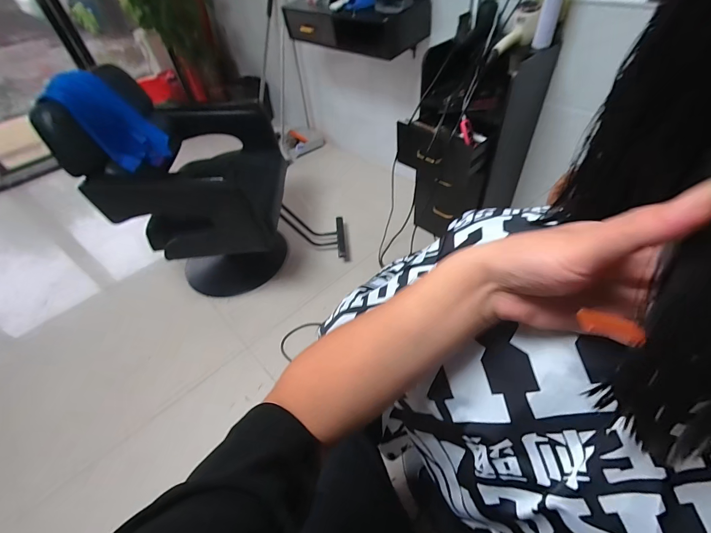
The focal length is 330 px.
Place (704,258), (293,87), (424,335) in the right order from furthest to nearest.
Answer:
(293,87)
(424,335)
(704,258)

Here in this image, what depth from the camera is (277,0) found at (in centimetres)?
183.1

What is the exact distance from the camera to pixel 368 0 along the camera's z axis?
4.231ft

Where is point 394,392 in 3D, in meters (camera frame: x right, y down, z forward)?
(0.032, 0.103, 0.271)

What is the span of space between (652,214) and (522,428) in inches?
7.59

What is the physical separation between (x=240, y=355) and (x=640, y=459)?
1283 mm

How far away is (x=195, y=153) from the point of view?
142.5 cm

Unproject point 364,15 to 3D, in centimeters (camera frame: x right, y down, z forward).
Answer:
(3.6, -96.2, 126.5)

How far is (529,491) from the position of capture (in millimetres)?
272

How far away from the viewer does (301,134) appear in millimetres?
2214

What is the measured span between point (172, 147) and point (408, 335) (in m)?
1.438

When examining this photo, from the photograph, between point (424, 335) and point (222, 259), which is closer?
point (424, 335)

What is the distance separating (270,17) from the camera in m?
1.849

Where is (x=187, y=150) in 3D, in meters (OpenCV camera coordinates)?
(-0.713, -0.491, 1.401)

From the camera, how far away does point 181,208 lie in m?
1.409

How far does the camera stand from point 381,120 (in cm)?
217.6

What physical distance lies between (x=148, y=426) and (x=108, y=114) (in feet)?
3.395

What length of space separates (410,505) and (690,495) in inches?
34.88

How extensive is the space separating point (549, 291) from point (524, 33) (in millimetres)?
1165

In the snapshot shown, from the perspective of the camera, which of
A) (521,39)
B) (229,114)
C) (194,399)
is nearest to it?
(521,39)

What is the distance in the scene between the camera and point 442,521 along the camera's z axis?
2.823 feet

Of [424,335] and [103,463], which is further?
[103,463]

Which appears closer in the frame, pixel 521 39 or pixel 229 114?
pixel 521 39
